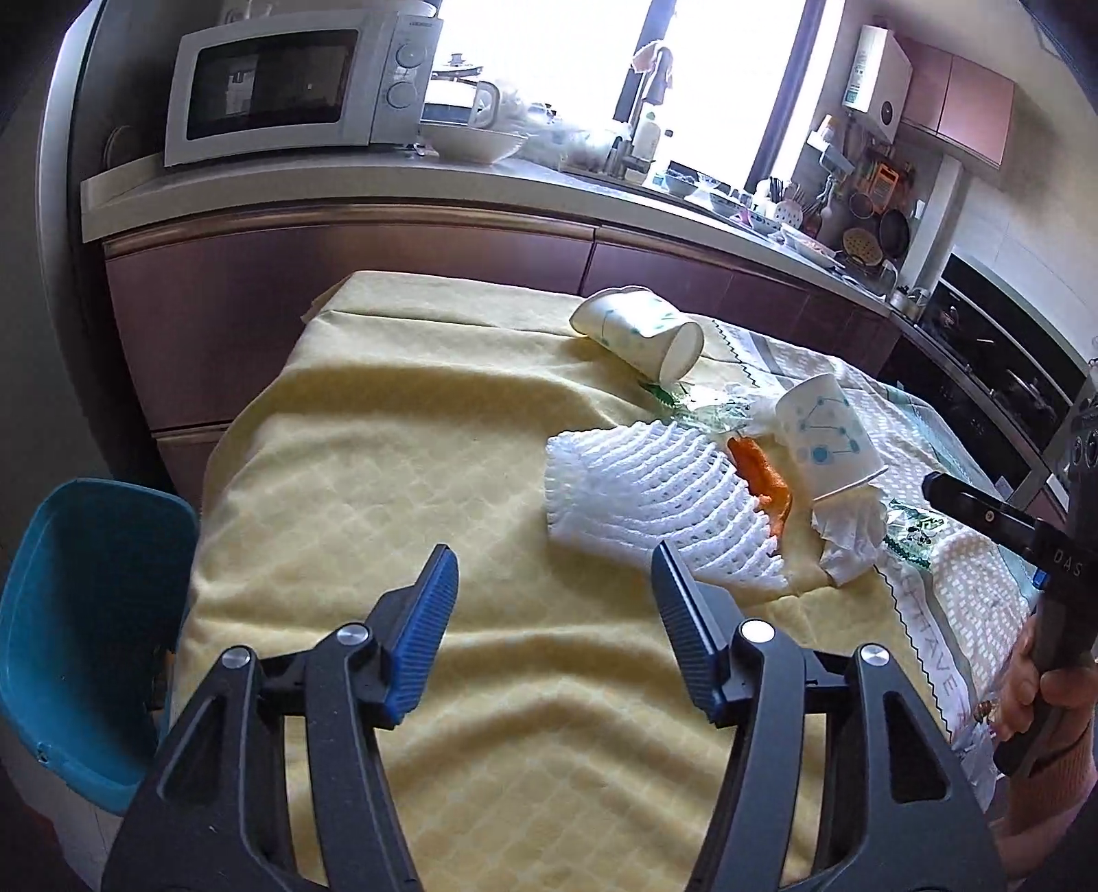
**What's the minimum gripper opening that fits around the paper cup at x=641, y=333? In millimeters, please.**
94

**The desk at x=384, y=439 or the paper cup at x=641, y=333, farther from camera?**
paper cup

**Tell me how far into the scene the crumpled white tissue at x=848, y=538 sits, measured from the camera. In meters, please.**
0.200

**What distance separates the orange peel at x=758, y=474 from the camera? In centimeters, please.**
23.5

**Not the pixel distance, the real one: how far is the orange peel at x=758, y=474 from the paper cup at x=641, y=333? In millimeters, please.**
122

